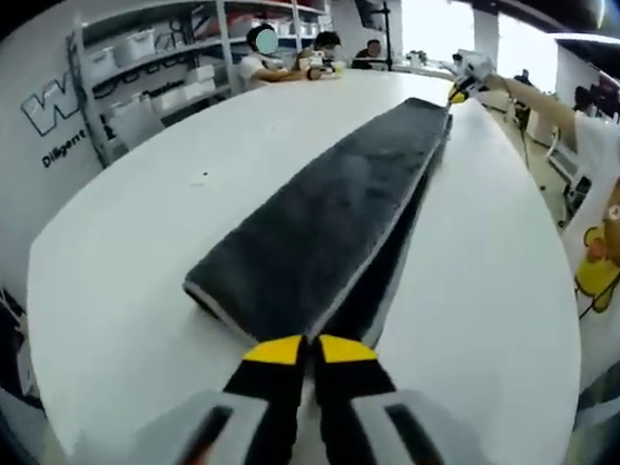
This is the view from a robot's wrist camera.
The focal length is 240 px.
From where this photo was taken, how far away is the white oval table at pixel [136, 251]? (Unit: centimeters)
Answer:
26.2 cm or so.
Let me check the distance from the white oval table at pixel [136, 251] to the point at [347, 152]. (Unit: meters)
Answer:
Close to 0.342 m.
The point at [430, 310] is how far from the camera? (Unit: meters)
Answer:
That's 0.172 m.
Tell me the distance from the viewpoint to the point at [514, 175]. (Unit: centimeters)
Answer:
Looks like 31.4 cm.
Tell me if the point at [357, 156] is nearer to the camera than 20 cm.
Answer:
No
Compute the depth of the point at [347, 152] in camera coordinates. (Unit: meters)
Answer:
Its depth is about 0.334 m.
